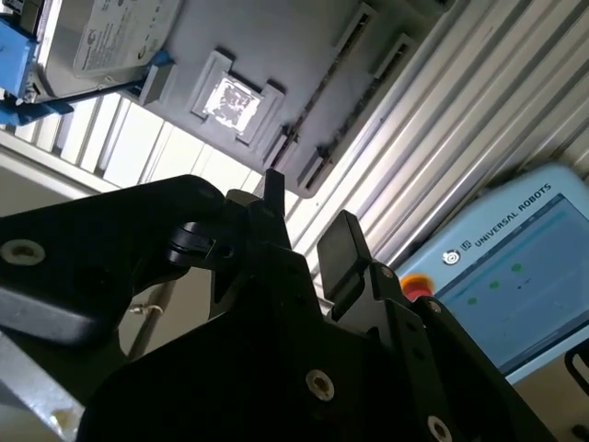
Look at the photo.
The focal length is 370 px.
Seen from the camera, which is farther off, pixel <492, 263> or pixel <136, 90>? pixel <492, 263>
Estimate the distance from the camera to pixel <24, 373>. A rough figure will do. 6 cm
Is pixel <522, 265> at less than 21 cm from the camera? Reply YES or NO. NO
Can you tell how far pixel <490, 115> is from the camera? A rough figure will do. 32 cm
Find the distance between pixel <260, 52> and the camera. A rough figure will do. 29 cm
